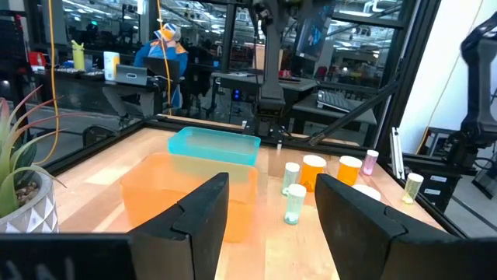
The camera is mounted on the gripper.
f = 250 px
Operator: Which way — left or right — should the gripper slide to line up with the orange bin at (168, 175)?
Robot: Left.
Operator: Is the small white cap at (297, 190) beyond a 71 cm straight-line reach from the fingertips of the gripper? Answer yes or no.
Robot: No.
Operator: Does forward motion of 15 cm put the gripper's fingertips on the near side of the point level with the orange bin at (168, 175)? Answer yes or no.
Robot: Yes.
